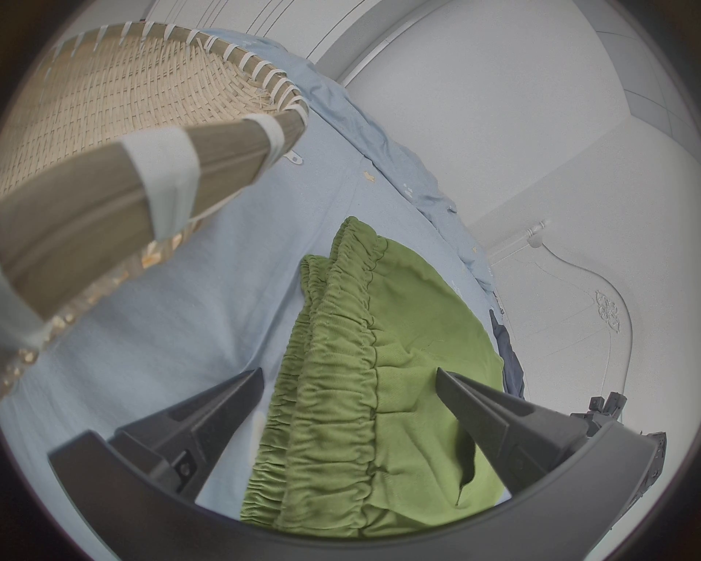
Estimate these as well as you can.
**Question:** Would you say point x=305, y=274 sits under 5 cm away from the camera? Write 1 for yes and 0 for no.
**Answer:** 0

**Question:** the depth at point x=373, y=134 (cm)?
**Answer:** 41.2 cm

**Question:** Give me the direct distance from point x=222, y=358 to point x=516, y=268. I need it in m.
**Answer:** 1.407 m

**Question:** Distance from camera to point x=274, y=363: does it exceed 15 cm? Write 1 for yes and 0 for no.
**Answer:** 0

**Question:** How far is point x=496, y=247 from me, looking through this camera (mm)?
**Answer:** 1129 mm

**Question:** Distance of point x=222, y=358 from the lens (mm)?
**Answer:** 66 mm

